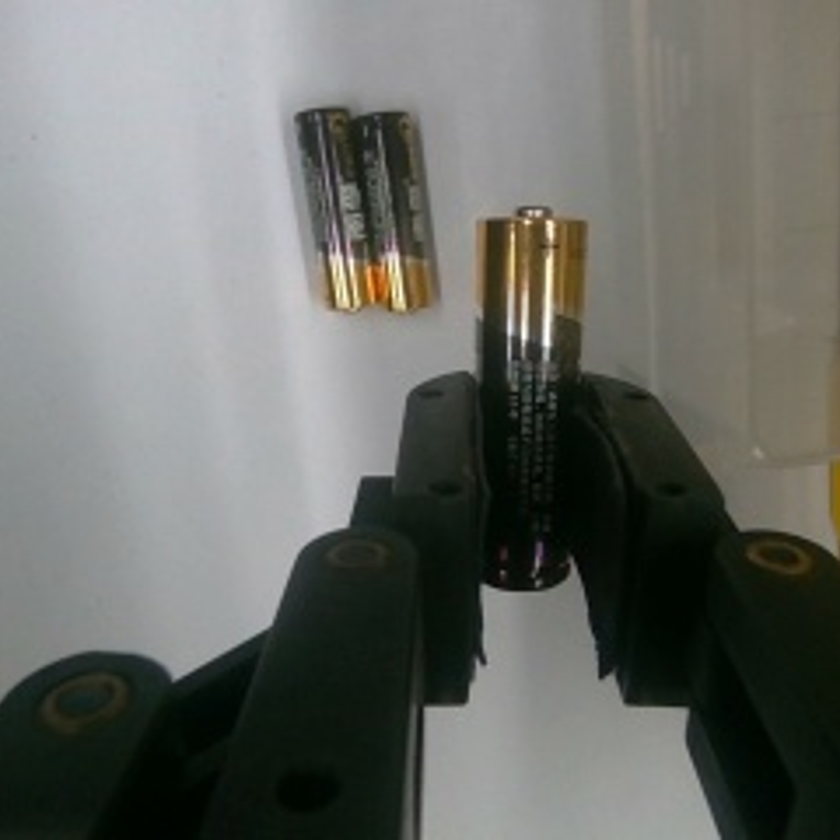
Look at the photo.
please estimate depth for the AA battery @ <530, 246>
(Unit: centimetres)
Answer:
~8.5 cm
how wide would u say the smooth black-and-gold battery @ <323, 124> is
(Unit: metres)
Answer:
~0.014 m
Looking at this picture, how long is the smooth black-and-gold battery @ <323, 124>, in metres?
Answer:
~0.048 m
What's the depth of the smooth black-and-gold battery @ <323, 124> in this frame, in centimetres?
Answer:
~18.2 cm
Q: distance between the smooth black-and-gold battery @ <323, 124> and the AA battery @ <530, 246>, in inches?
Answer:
~4.6 in
